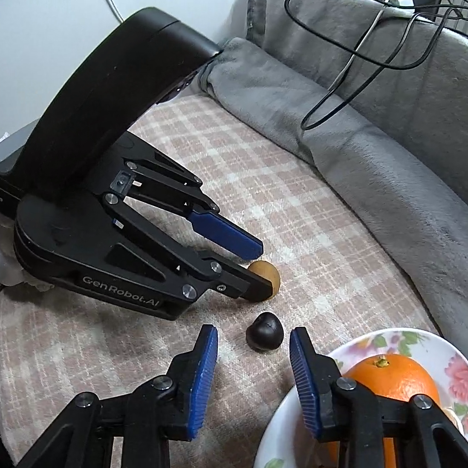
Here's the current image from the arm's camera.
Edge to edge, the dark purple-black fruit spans 0.9 inches.
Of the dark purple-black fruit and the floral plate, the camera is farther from the dark purple-black fruit.
